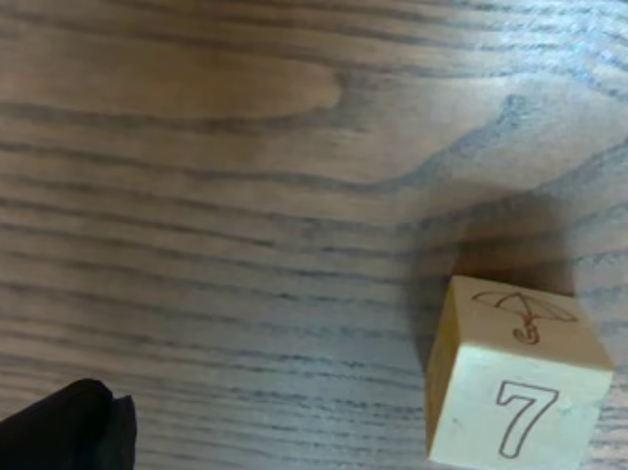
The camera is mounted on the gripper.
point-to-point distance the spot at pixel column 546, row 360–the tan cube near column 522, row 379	0.6 cm.
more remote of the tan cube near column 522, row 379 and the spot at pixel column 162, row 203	The spot at pixel column 162, row 203.
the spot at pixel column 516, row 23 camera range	11.6 cm.
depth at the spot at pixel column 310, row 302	14.7 cm.
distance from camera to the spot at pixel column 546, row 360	11.0 cm.
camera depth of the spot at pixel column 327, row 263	14.3 cm.
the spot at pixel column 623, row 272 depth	13.2 cm.
